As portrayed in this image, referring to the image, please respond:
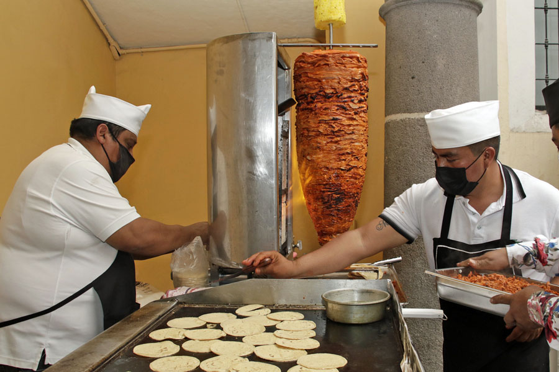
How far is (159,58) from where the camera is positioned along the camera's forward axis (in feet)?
14.3

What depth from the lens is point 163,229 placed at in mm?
2262

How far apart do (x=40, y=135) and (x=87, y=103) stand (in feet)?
4.54

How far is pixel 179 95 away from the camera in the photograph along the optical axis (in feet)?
14.2

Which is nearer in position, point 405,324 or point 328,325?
point 405,324

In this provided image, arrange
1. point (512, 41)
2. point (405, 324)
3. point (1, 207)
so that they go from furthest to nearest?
point (512, 41)
point (1, 207)
point (405, 324)

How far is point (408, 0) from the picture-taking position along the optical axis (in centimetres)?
297

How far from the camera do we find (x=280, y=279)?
210cm

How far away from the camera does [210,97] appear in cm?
239

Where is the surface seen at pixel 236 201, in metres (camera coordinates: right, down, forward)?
(-0.22, 0.08, 2.31)

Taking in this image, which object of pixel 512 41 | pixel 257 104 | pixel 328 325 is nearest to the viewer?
pixel 328 325

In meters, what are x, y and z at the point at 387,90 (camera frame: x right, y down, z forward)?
(0.75, -0.67, 3.18)

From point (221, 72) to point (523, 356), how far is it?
1.88 m

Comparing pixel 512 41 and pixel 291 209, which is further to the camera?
pixel 512 41

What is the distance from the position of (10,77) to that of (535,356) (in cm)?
345

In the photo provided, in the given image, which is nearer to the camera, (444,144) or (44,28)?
(444,144)

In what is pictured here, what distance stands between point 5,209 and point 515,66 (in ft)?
12.2

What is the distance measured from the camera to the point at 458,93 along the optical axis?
9.71ft

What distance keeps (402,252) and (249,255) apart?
4.16 ft

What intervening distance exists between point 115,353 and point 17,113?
2.33m

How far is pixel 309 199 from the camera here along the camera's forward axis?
266 centimetres

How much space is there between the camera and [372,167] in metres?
3.95

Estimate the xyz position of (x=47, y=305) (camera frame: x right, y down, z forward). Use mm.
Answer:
(-955, 492, 1873)
